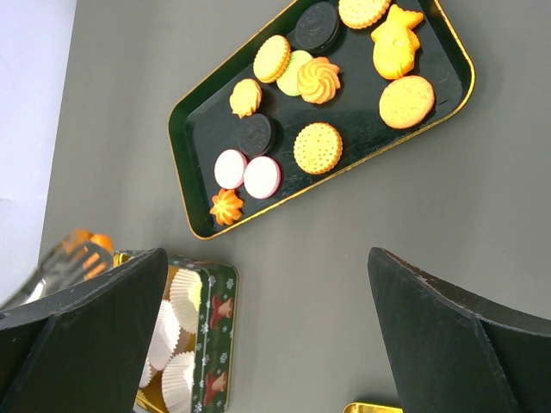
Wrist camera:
[request] Were the dark round cookie located at (x=316, y=30) dragged directly toward the gripper, would it drift left or right in this view?
[reply] left
[request] Suppose the orange flower cookie located at (x=318, y=79) is slid to the left in the camera's view while the gripper stays still. Relative to the gripper, is the orange flower cookie located at (x=318, y=79) moving toward it or away from it?
[reply] toward it
[request] Cropping away the upper part of the picture bit by bit, which of the pink cookie located at (x=263, y=174) or the dark round cookie located at (x=316, y=30) is the last to remain?
[reply] the pink cookie
